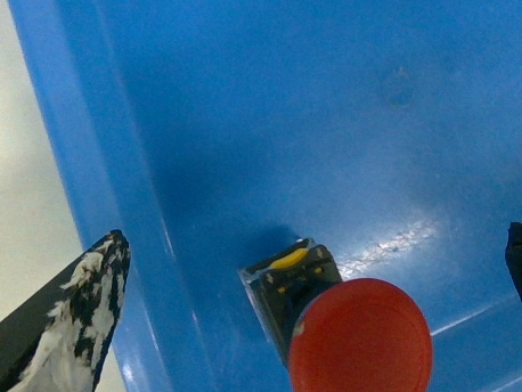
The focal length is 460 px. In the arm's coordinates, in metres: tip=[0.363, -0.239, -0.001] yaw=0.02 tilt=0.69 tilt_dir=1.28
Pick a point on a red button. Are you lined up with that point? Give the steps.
Red button: pixel (358, 341)
Where the gripper would land, going straight down: (257, 224)
Offset right in the picture ≈ 0.012 m
Offset up in the picture ≈ -0.025 m
Picture right, in the arm's axes = (cos(yaw), sin(yaw)) = (cos(0.02), sin(0.02)) = (1.000, 0.020)
Picture up, in the arm's axes = (-sin(yaw), cos(yaw)) = (-0.020, 1.000)
Move = offset right × picture right + offset up × picture up = 0.012 × (1.000, 0.020) + (-0.025) × (-0.020, 1.000) = (0.013, -0.025) m
Target = tip + move = (0.363, -0.239) + (0.013, -0.025) = (0.376, -0.264) m
Length of the move = √(0.013² + (-0.025)²) = 0.028 m
Lined up (within 0.02 m)? 0.028 ≥ 0.02, so no
